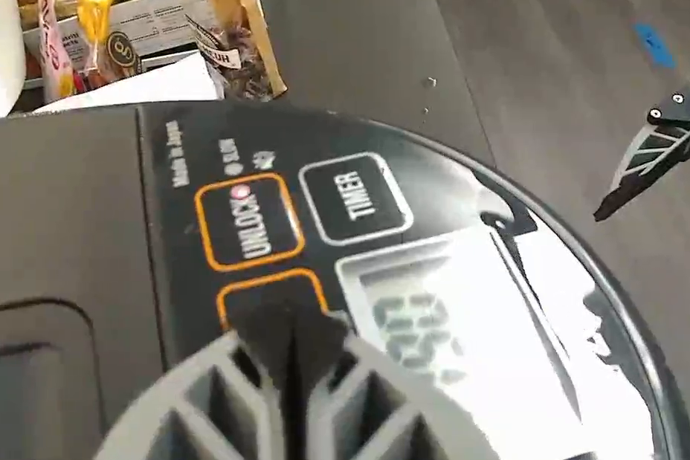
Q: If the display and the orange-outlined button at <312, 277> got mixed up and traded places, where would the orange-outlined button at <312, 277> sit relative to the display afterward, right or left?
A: Right.
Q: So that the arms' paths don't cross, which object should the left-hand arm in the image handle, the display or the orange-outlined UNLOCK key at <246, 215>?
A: The orange-outlined UNLOCK key.
